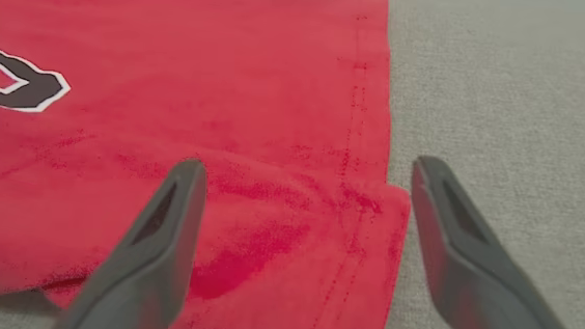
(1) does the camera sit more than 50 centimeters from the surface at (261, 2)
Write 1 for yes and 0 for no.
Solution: 0
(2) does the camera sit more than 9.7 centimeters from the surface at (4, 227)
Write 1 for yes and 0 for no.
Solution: 1
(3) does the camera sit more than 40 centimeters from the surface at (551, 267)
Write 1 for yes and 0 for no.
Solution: 0
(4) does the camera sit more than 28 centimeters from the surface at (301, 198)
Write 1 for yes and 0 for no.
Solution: 0
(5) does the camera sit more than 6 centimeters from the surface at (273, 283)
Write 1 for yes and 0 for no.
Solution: 1
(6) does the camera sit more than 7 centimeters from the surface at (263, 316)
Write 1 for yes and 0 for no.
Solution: 1
